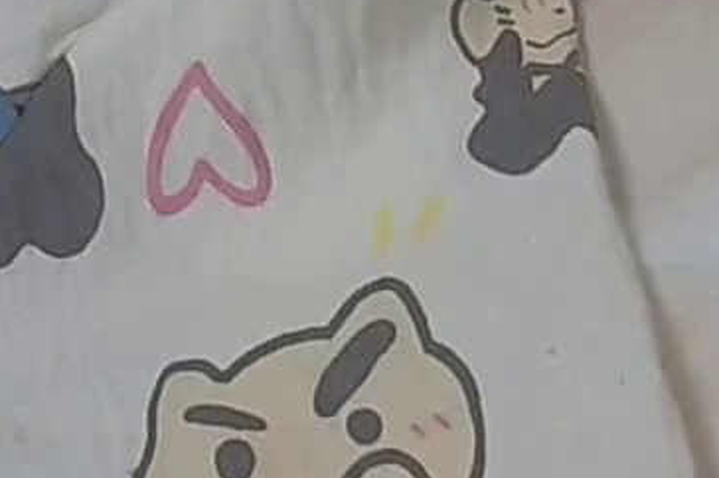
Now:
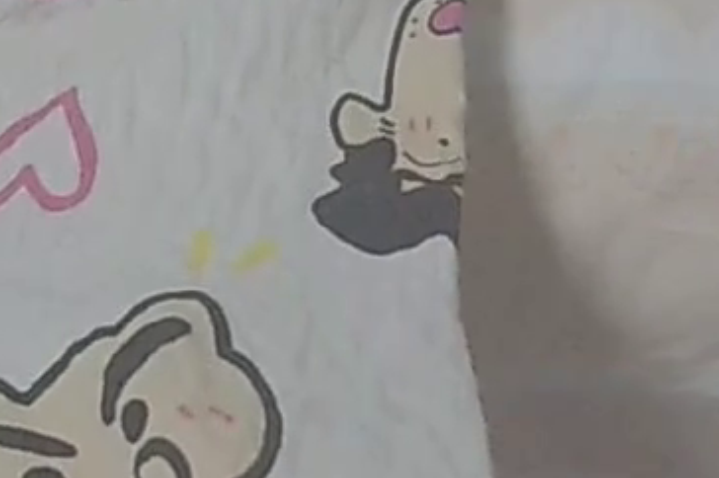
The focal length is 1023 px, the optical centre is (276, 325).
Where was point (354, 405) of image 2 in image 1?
moved
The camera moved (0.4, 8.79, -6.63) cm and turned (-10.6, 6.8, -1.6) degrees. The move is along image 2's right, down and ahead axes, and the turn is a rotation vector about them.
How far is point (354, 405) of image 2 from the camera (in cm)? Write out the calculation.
Same point in image 1: it moved, so can't triangulate
Depth by eye ~ 10.5 cm
